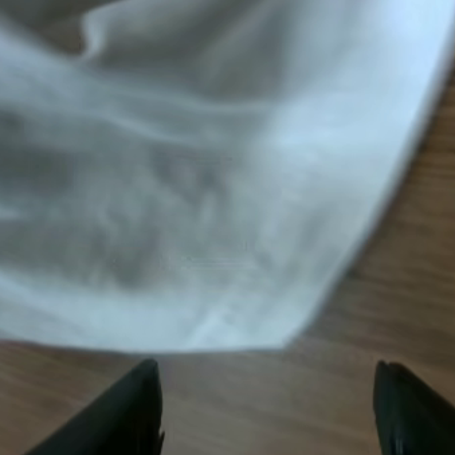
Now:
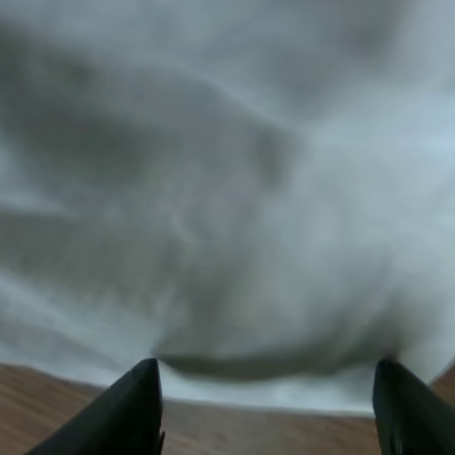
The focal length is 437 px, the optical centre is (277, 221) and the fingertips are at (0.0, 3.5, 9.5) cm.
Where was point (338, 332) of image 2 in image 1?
[229, 288]
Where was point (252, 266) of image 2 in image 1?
[158, 243]
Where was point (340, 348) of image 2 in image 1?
[233, 300]
